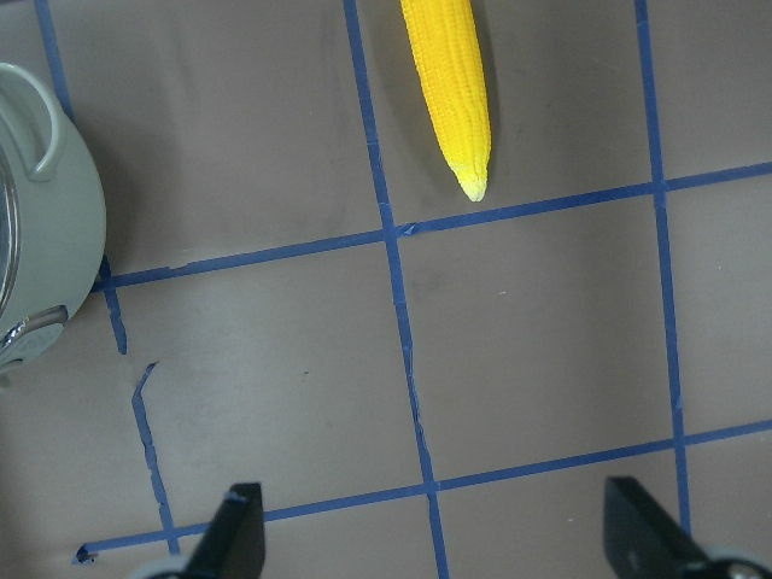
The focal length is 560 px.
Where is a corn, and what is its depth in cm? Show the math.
Pixel: (440, 24)
Endpoints: (427, 103), (484, 91)
Apparent span = √((484 - 427)² + (103 - 91)²) = 58 px
True span ≈ 4.5 cm
Distance = focal length × true span / apparent span = 560 × 4.5 / 58 = 43.4 cm
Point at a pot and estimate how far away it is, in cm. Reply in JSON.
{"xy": [52, 199], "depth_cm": 36.8}
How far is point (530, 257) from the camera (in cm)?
49.0
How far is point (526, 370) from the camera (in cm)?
50.6
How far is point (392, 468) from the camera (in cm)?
51.6
